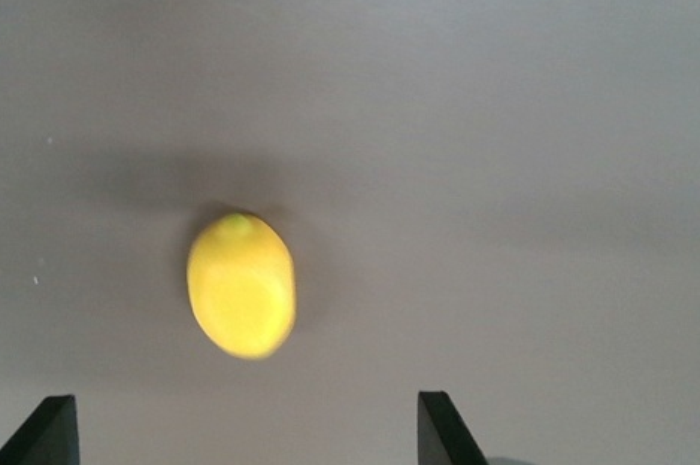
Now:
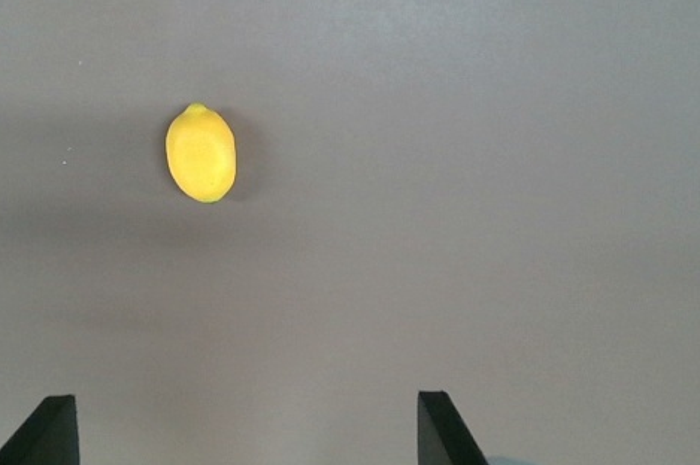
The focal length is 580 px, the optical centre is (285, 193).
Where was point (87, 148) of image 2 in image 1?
[69, 262]
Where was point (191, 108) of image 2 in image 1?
[227, 225]
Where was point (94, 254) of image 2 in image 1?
[88, 395]
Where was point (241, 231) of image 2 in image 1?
[294, 371]
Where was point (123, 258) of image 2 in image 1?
[128, 401]
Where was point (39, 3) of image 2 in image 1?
out of view
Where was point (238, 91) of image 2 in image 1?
[296, 186]
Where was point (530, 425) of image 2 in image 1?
out of view
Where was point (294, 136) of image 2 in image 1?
[379, 249]
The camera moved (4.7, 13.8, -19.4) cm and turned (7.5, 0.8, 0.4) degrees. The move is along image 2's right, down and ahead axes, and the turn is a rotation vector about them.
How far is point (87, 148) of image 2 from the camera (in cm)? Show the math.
Same point in image 1: (69, 262)
Lens distortion: small
With the camera's turn undone = (69, 262) rotated by (-7.5, -0.8, -0.4) degrees = (55, 343)
Parallax in y = 343 − 148 = 195 px
Pixels from centre = 343 − 193 = 150 px
Depth = (focal length × move down − pixels from centre × move ahead) ÷ parallax = (580 × 13.8 − 150 × (-19.4)) ÷ 195 = (8004 − (-2910)) ÷ 195 = 10914 ÷ 195 = 56.0 cm
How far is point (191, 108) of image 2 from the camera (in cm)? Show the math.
Same point in image 1: (227, 225)
Lens distortion: small
With the camera's turn undone = (227, 225) rotated by (-7.5, -0.8, -0.4) degrees = (218, 303)
Parallax in y = 303 − 108 = 195 px
Pixels from centre = 303 − 193 = 110 px
Depth = (focal length × move down − pixels from centre × move ahead) ÷ parallax = (580 × 13.8 − 110 × (-19.4)) ÷ 195 = (8004 − (-2134)) ÷ 195 = 10138 ÷ 195 = 52.0 cm
